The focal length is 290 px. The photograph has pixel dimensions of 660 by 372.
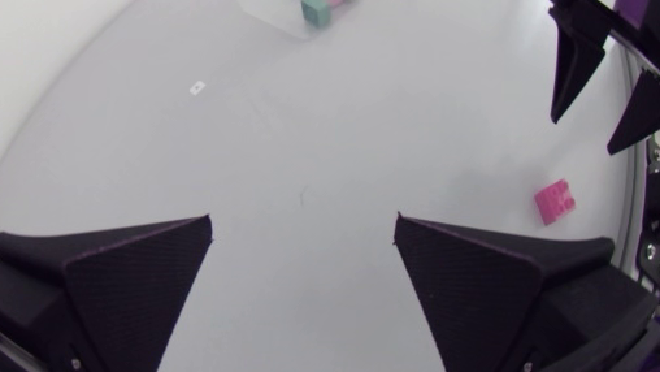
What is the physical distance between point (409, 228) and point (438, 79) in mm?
236

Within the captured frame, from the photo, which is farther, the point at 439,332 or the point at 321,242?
the point at 321,242

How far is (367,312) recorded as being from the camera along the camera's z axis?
0.213 m

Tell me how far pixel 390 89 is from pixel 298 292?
0.682ft

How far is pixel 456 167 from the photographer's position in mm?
246

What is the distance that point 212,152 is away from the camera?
27.4 centimetres

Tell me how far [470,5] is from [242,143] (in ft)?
1.164

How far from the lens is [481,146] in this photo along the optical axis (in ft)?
0.821

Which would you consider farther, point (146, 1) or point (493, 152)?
point (146, 1)

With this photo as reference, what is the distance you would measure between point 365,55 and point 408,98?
2.87 inches

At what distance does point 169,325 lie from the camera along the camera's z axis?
0.073 metres

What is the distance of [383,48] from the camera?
0.986 feet

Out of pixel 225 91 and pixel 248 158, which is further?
pixel 225 91

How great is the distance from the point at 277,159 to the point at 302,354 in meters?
0.171

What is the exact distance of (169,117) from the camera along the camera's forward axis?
11.69 inches

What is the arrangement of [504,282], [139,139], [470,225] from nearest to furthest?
[504,282]
[470,225]
[139,139]

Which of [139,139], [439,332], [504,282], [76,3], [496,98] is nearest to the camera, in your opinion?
[504,282]

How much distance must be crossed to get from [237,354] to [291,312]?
60 mm

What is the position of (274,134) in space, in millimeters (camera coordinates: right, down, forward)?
(-53, -49, 275)

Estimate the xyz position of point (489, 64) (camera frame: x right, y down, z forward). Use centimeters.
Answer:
(18.7, -13.1, 28.2)

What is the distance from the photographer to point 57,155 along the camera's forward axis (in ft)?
0.988

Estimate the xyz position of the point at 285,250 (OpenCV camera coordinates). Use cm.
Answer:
(-3.6, 5.3, 23.6)

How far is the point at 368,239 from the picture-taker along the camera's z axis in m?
0.233
